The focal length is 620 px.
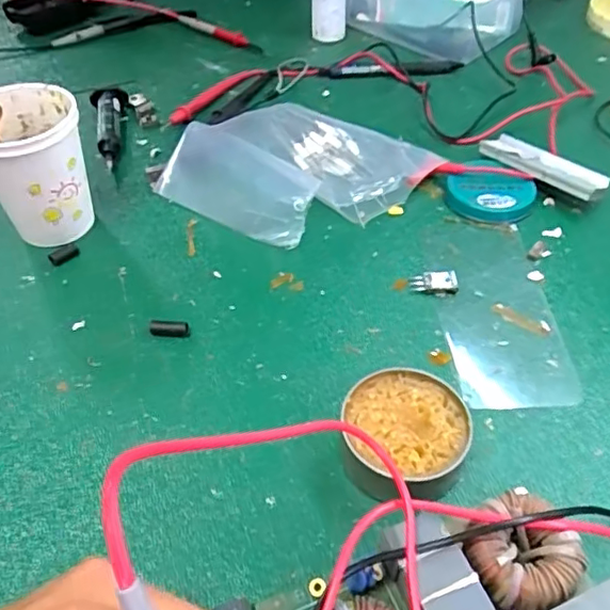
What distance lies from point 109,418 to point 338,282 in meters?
0.166

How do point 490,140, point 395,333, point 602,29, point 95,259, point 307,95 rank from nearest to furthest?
point 395,333, point 95,259, point 490,140, point 307,95, point 602,29

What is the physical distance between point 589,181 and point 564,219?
0.106ft

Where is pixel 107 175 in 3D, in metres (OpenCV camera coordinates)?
(-0.157, -0.103, 0.491)

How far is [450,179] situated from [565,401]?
0.650 ft

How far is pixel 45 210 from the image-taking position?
40.6cm

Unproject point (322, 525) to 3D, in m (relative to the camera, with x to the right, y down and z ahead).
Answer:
(0.009, 0.107, 0.299)

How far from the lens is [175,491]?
1.019 ft

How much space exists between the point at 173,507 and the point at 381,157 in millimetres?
306

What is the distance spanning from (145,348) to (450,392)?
0.598 ft

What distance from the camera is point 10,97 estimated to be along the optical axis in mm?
412

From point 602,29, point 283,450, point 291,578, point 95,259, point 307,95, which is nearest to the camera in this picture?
point 291,578

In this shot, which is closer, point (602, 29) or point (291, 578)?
point (291, 578)

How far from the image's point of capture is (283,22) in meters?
0.684

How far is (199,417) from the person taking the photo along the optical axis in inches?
13.40

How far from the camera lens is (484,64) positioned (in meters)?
0.616

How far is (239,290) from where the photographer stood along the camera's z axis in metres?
0.407

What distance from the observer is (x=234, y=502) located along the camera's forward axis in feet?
1.005

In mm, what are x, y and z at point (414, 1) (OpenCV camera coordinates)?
(118, -327, 664)

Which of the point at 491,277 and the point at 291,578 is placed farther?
the point at 491,277

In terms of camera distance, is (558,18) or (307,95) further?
(558,18)

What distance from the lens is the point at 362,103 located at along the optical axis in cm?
57.5

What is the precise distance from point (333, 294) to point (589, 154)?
10.52 inches
